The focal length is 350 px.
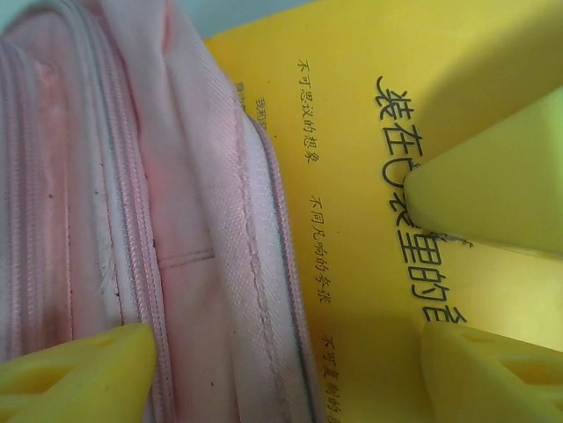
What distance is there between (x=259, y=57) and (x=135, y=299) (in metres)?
0.084

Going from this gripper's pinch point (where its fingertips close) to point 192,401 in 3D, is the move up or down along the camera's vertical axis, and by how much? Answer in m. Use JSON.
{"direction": "down", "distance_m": 0.020}

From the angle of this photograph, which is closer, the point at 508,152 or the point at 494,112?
the point at 508,152

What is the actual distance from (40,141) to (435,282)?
128 mm

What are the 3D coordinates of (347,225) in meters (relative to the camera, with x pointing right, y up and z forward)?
(0.019, -0.004, 0.103)

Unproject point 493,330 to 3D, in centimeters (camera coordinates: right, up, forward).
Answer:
(5.7, -3.2, 9.3)

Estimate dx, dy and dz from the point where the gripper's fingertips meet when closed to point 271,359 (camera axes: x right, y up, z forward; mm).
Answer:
(-4, -4, -4)

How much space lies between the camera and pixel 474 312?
0.309 ft

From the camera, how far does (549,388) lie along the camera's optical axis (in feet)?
0.198

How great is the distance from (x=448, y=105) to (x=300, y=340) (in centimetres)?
7.7

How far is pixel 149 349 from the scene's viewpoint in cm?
9.1

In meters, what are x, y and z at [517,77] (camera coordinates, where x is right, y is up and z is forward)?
(0.066, 0.037, 0.095)

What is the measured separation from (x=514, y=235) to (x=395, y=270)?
33 mm

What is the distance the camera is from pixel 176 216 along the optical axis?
106mm

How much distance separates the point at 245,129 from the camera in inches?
3.93

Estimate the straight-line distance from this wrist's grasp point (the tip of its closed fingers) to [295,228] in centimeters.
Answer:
3.3

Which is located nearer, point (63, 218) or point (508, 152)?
point (508, 152)

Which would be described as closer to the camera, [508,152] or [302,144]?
[508,152]

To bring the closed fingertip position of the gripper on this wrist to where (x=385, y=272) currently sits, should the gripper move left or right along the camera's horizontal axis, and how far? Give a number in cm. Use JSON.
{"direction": "right", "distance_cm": 2.8}

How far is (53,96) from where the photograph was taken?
0.368 ft

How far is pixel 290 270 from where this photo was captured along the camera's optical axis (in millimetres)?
97

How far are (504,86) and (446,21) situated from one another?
2.5cm

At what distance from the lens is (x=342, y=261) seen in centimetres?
10.3

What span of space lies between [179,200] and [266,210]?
28 millimetres

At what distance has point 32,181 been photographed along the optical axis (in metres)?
0.106
